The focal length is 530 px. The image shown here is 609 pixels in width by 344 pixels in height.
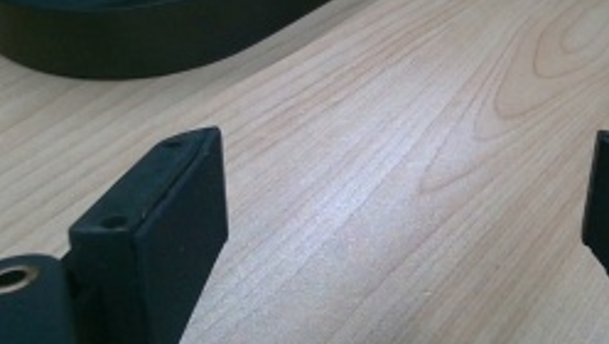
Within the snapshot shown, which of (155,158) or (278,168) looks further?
(278,168)

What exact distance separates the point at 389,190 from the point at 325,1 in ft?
0.33

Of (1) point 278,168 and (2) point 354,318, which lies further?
(1) point 278,168

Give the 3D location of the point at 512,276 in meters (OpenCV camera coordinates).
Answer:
(0.059, 0.030, 0.148)

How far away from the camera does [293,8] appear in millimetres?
216

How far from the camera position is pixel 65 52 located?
19.2 cm

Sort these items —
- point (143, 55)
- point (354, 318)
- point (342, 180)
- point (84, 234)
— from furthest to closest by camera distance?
point (143, 55)
point (342, 180)
point (354, 318)
point (84, 234)

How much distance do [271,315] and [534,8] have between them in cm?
17.4

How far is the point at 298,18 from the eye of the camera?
221mm

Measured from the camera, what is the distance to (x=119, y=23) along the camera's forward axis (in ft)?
0.60

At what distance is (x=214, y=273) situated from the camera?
0.502ft

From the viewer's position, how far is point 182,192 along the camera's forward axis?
0.269ft

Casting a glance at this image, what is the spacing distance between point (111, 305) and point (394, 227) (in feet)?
0.33

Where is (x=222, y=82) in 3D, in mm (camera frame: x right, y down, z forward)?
(-30, -33, 200)

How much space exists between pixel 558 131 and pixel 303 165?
0.297ft

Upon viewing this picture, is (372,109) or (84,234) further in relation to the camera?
(372,109)

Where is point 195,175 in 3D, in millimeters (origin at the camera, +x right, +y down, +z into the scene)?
(-17, 0, 87)

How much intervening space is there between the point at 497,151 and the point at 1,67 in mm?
184

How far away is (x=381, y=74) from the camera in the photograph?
0.657 ft

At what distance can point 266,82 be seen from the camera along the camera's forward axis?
19.9 centimetres

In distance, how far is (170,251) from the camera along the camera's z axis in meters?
0.08

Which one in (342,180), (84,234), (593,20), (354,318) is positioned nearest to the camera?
(84,234)

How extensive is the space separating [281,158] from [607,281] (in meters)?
0.10
